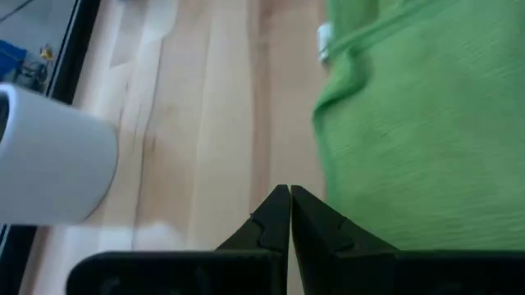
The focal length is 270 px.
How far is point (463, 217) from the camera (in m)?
0.10
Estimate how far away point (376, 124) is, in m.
0.13
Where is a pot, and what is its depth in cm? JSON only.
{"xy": [49, 156], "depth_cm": 18.1}
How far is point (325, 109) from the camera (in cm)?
15.0
